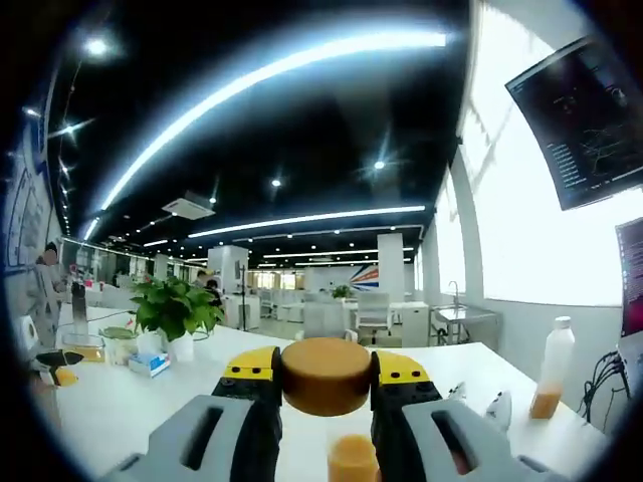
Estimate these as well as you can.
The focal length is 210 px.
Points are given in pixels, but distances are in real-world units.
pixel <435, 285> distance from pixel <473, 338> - 2.33 metres
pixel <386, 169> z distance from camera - 3.22 metres
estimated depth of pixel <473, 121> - 1.52 metres
